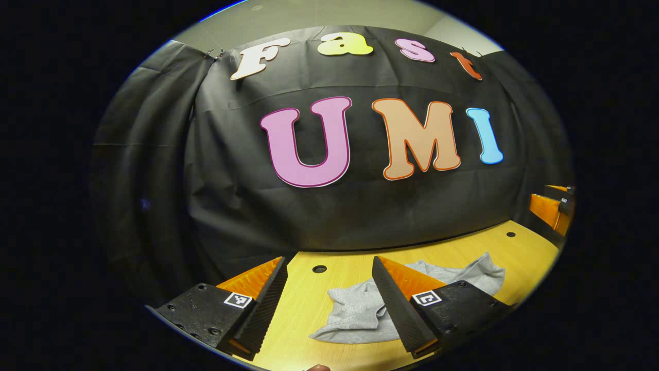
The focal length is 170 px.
1. Seen from the camera, which is farther off, the surface at 300,242 or the surface at 428,166? Answer in JSON.
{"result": "surface at 300,242"}
2. What's the distance from my viewpoint to the black cloth wall near 231,206? In metres, please. Answer in JSON.
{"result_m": 0.517}
3. The surface at 282,80 vs the wooden table near 304,309, which is nearer the lens? Answer in JSON.
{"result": "wooden table near 304,309"}
4. Is the surface at 297,73 less than 0.22 m from the camera? Answer in JSON.
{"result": false}
5. If I'm looking through this camera, how far away is the surface at 202,236? In metres, please. Answer in JSON.
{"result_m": 0.481}
6. Need depth of the surface at 257,136 from the camera. In metres, please. Answer in JSON.
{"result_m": 0.478}
7. How far back from the lens is the surface at 431,190? In metres, please. Answer in JSON.
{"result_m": 0.465}
